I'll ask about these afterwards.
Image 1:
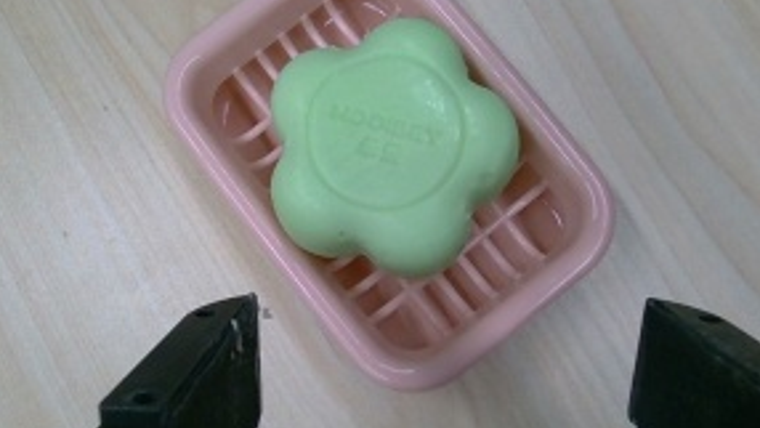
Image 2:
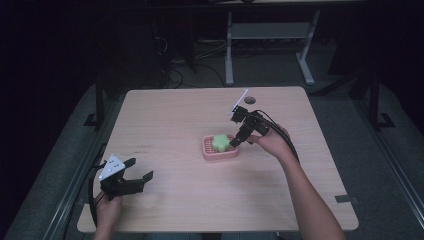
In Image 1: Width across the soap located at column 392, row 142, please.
60 millimeters
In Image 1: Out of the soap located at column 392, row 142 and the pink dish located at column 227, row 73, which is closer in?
the soap
